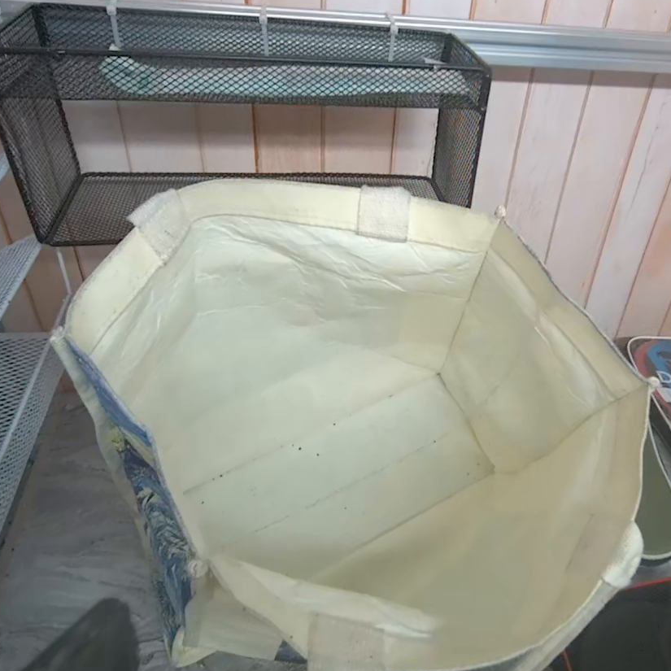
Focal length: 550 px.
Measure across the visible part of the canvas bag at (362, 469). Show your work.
Real span ≈ 31.3 cm
Edge pixels: (135, 211), (539, 670)
Span in the image = sqrt((539 - 135)^2 + (670 - 211)^2) = 611 px
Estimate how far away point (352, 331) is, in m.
0.46
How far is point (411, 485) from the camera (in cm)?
48.6
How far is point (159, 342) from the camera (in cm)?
35.6
